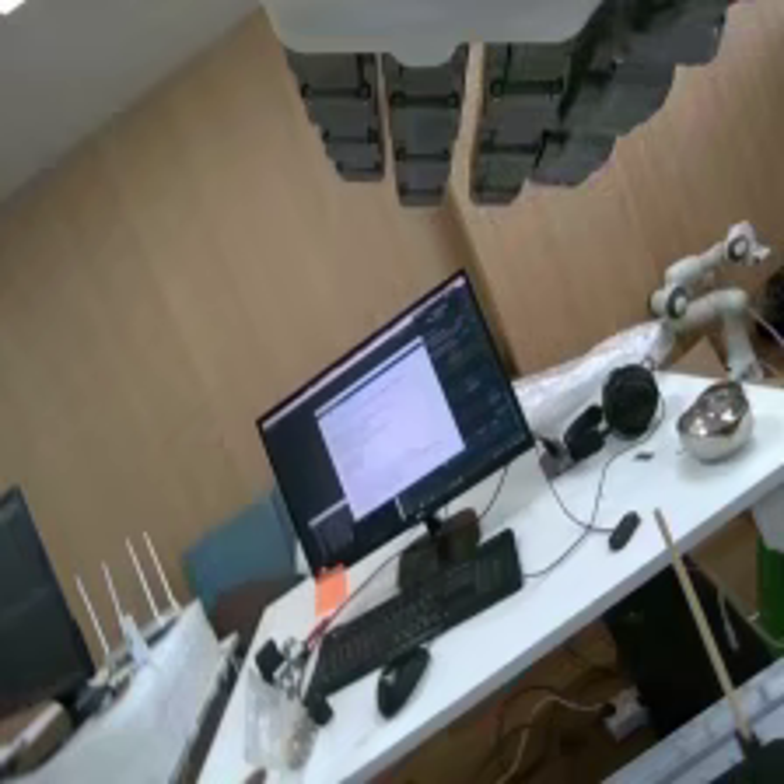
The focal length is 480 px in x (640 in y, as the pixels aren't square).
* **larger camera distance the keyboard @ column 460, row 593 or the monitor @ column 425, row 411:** the monitor
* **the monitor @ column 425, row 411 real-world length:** 53.6 centimeters
